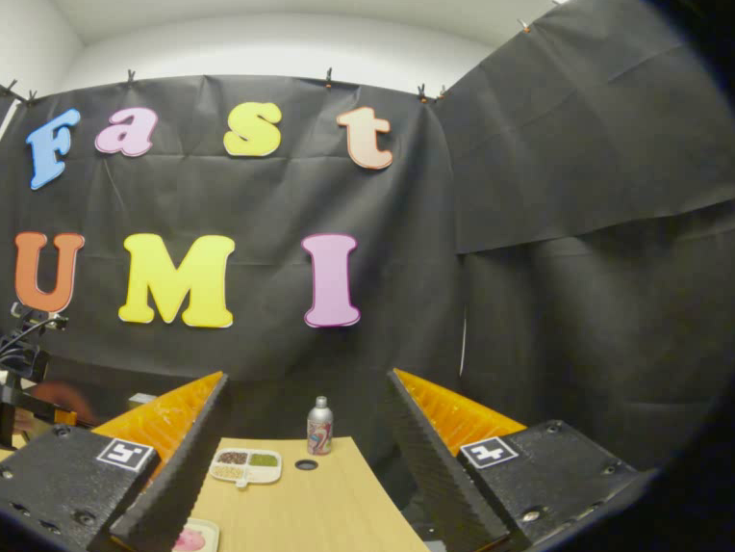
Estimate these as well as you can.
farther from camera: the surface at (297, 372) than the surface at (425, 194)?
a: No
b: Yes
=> a: No
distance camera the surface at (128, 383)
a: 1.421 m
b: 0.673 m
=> b: 0.673 m
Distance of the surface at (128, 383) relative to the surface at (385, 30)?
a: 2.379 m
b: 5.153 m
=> a: 2.379 m
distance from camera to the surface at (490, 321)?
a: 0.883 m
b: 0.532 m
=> a: 0.883 m
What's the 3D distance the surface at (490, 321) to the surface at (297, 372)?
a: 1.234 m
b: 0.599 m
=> b: 0.599 m
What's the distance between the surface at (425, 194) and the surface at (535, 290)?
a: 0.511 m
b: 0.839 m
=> a: 0.511 m
